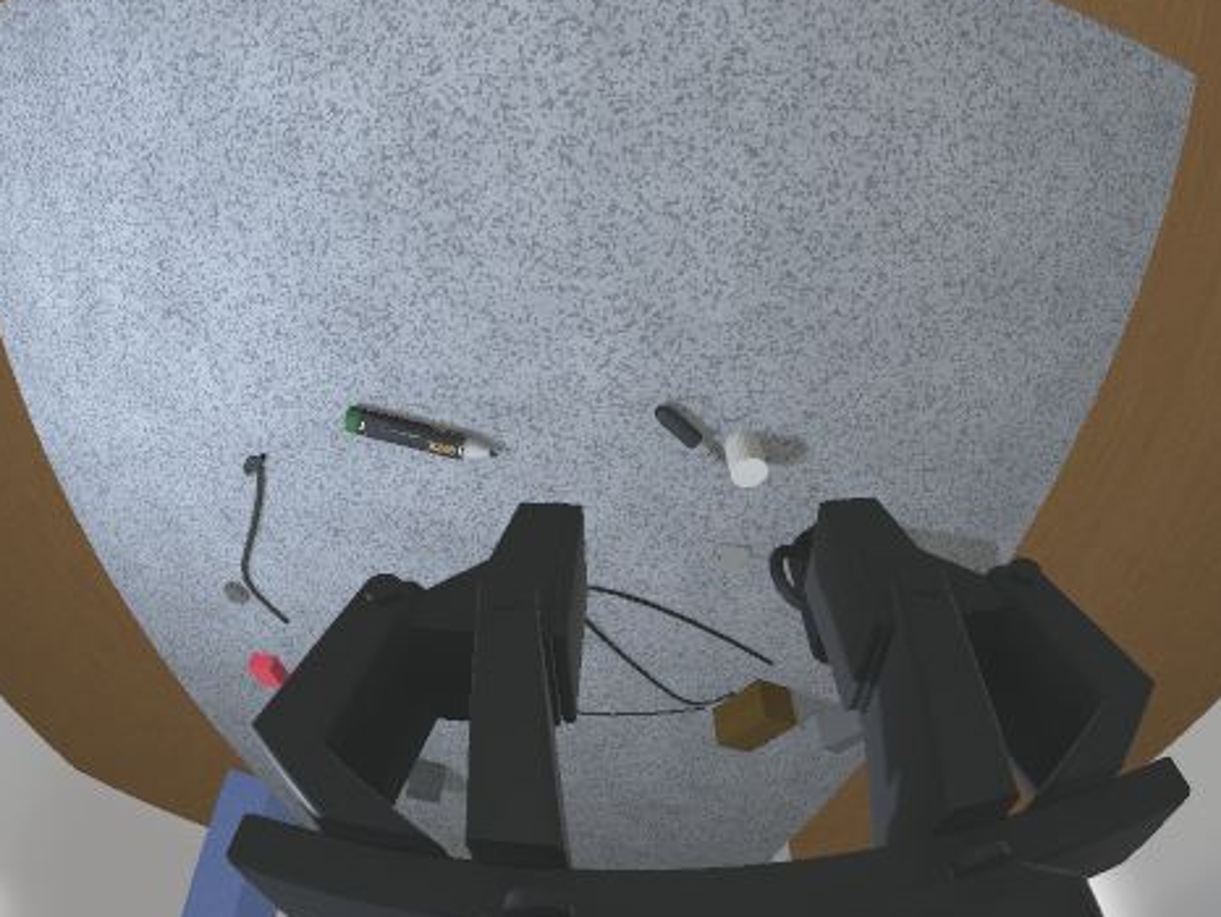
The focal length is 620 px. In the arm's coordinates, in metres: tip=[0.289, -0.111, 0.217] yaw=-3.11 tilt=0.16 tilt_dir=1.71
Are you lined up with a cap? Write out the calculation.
Cap: pixel (745, 459)
Going straight down, the gripper lands at: (646, 178)
Offset right in the image: about 0.062 m
Offset up in the image: about -0.164 m
Image right, in the arm's axes = (cos(yaw), sin(yaw)) = (cos(-3.11), sin(-3.11)) = (-1.000, -0.032)
Image up, in the arm's axes = (-sin(yaw), cos(yaw)) = (0.032, -1.000)
Move = offset right * image right + offset up * image up = 0.062 * (-1.000, -0.032) + (-0.164) * (0.032, -1.000) = (-0.067, 0.162) m
Target = tip + move = (0.289, -0.111) + (-0.067, 0.162) = (0.222, 0.051) m
Length of the move = sqrt((-0.067)^2 + 0.162^2) = 0.175 m
Lined up (within 0.02 m)? 0.175 >= 0.02, so no
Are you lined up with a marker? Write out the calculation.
Marker: pixel (415, 436)
Going straight down, the gripper lands at: (646, 178)
Offset right in the image: about -0.147 m
Offset up in the image: about -0.155 m
Image right, in the arm's axes = (cos(yaw), sin(yaw)) = (cos(-3.11), sin(-3.11)) = (-1.000, -0.032)
Image up, in the arm's axes = (-sin(yaw), cos(yaw)) = (0.032, -1.000)
Move = offset right * image right + offset up * image up = -0.147 * (-1.000, -0.032) + (-0.155) * (0.032, -1.000) = (0.142, 0.160) m
Target = tip + move = (0.289, -0.111) + (0.142, 0.160) = (0.431, 0.049) m
Length of the move = sqrt(0.142^2 + 0.160^2) = 0.214 m
Lined up (within 0.02 m)? 0.214 >= 0.02, so no
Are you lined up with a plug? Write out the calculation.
Plug: pixel (687, 433)
Going straight down, the gripper lands at: (646, 178)
Offset right in the image: about 0.027 m
Offset up in the image: about -0.157 m
Image right, in the arm's axes = (cos(yaw), sin(yaw)) = (cos(-3.11), sin(-3.11)) = (-1.000, -0.032)
Image up, in the arm's axes = (-sin(yaw), cos(yaw)) = (0.032, -1.000)
Move = offset right * image right + offset up * image up = 0.027 * (-1.000, -0.032) + (-0.157) * (0.032, -1.000) = (-0.032, 0.156) m
Target = tip + move = (0.289, -0.111) + (-0.032, 0.156) = (0.257, 0.045) m
Length of the move = sqrt((-0.032)^2 + 0.156^2) = 0.159 m
Lined up (within 0.02 m)? 0.159 >= 0.02, so no
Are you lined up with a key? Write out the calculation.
Key: pixel (734, 556)
Going straight down, the gripper lands at: (646, 178)
Offset right in the image: about 0.071 m
Offset up in the image: about -0.280 m
Image right, in the arm's axes = (cos(yaw), sin(yaw)) = (cos(-3.11), sin(-3.11)) = (-1.000, -0.032)
Image up, in the arm's axes = (-sin(yaw), cos(yaw)) = (0.032, -1.000)
Move = offset right * image right + offset up * image up = 0.071 * (-1.000, -0.032) + (-0.280) * (0.032, -1.000) = (-0.080, 0.278) m
Target = tip + move = (0.289, -0.111) + (-0.080, 0.278) = (0.209, 0.167) m
Length of the move = sqrt((-0.080)^2 + 0.278^2) = 0.289 m
Lined up (within 0.02 m)? 0.289 >= 0.02, so no
